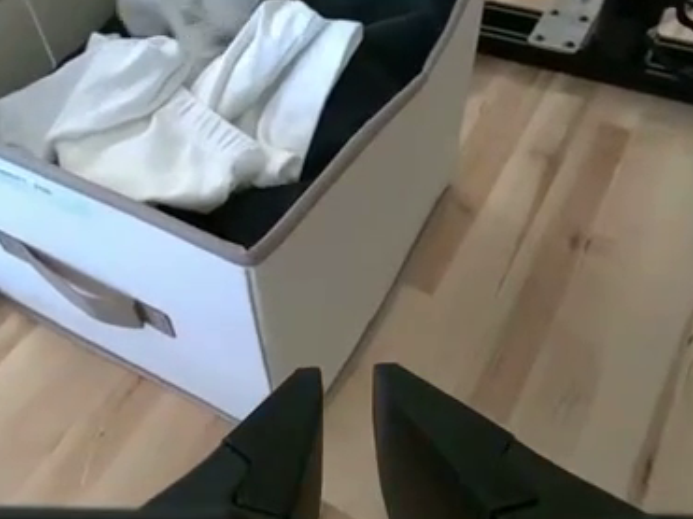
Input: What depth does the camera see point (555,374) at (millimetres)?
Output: About 438 mm from the camera.
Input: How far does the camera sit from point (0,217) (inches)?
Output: 13.6 in, roughly.
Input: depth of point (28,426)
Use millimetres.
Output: Somewhere near 405 mm.
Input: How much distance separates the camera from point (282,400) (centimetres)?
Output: Looks like 8.6 cm.
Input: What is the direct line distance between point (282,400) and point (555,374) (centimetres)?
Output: Best guess: 38.9 cm.
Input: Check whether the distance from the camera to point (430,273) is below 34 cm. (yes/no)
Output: No.
